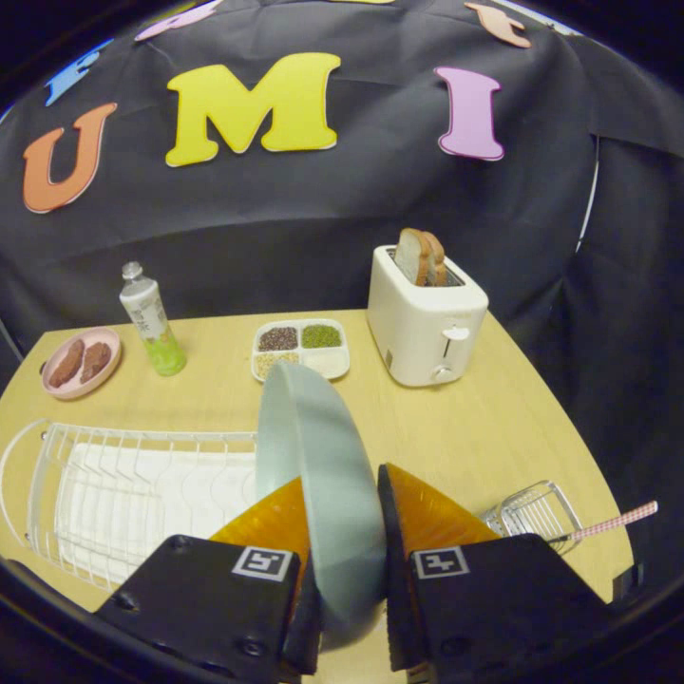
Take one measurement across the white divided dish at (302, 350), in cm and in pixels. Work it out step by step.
Actual span ≈ 16.7 cm
Opposite edges: (252, 351), (348, 348)
Span in the image = sqrt((348 - 252)^2 + (351 - 348)^2) = 96 px
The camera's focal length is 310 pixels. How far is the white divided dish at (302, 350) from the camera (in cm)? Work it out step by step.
Distance = focal length * actual span / span in the image = 310 * 16.7 / 96 = 53.9 cm
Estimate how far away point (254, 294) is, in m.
0.654
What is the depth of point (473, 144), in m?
0.477
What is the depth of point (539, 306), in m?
0.826
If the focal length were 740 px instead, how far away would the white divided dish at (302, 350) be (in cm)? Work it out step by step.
Distance = focal length * actual span / span in the image = 740 * 16.7 / 96 = 128.7 cm
